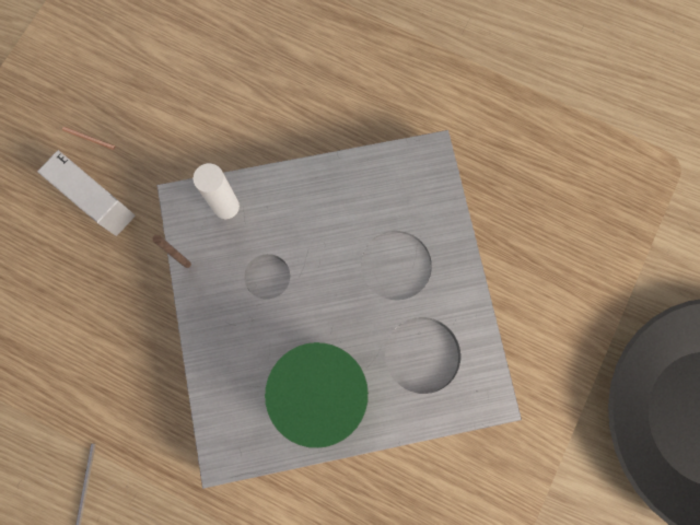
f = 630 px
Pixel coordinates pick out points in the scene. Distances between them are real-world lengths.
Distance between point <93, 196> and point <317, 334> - 17.1 cm
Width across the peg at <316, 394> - 5.4 cm
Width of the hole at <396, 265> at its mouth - 4.5 cm
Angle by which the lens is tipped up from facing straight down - 12 deg
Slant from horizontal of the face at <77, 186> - 0 deg
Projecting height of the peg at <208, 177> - 5.5 cm
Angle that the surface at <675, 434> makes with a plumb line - 90 deg
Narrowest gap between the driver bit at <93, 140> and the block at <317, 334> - 5.8 cm
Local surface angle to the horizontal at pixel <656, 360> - 28 deg
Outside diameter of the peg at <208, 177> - 1.7 cm
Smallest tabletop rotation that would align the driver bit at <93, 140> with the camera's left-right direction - 21 deg
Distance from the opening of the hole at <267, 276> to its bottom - 1.0 cm
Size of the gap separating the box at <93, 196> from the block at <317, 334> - 2.6 cm
